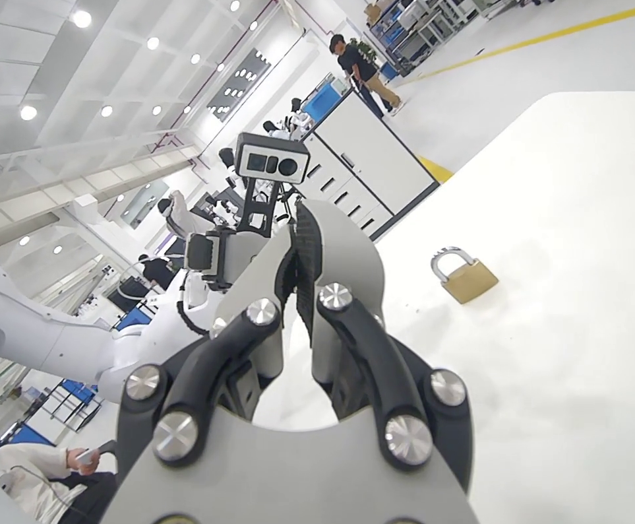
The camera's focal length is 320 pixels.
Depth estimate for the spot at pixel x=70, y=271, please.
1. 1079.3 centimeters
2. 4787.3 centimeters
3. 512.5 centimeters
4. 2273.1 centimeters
3.

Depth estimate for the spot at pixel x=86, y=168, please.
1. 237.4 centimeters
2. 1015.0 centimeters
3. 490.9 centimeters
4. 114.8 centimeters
3.

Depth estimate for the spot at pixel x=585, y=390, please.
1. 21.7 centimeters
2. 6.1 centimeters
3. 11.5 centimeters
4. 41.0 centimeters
1.

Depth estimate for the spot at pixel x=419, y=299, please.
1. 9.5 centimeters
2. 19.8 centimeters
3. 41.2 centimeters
3.

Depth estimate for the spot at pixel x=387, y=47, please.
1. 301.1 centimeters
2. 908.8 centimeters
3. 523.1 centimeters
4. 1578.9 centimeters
3.

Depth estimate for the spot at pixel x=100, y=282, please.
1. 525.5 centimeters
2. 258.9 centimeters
1.

